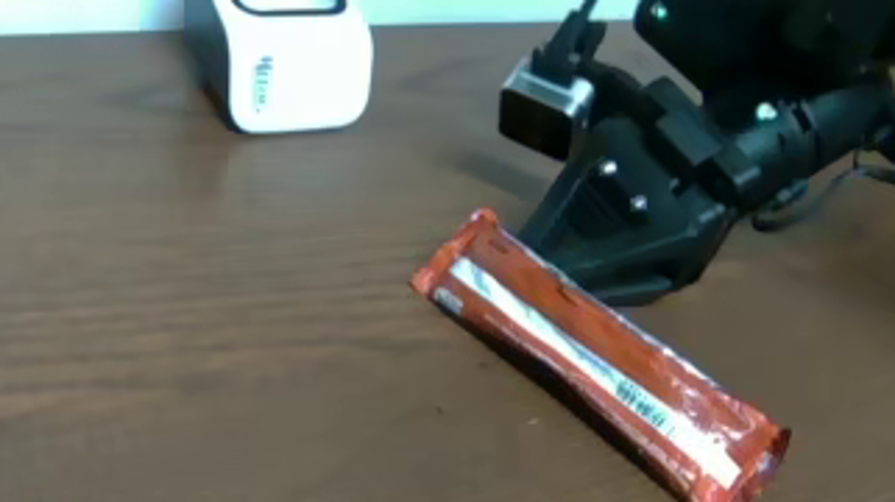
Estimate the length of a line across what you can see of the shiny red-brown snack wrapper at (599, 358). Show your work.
Physical span ≈ 16.0 cm
Opposite edges: (453, 238), (759, 489)
Span in the image = sqrt((759 - 453)^2 + (489 - 238)^2) = 396 px
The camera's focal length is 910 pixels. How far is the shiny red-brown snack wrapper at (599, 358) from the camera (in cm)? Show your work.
Distance from the camera = focal length * physical span / span in the image = 910 * 16.0 / 396 = 36.8 cm
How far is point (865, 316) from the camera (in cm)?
46.8
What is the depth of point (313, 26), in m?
0.504
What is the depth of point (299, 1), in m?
0.522
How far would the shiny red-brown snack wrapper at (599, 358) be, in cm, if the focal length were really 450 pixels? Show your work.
Distance from the camera = focal length * physical span / span in the image = 450 * 16.0 / 396 = 18.2 cm
